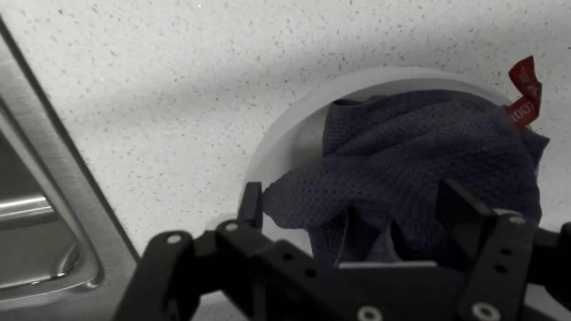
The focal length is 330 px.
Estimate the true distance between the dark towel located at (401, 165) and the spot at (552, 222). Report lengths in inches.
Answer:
I'd say 11.3 in.
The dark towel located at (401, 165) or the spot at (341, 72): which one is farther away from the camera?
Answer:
The farther one is the spot at (341, 72).
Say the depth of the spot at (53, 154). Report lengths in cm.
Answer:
26.3 cm.
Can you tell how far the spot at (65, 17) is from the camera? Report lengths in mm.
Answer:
214 mm.
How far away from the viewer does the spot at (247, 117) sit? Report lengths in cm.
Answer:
I'd estimate 26.4 cm.
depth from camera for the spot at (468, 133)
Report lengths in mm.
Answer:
Around 192 mm.
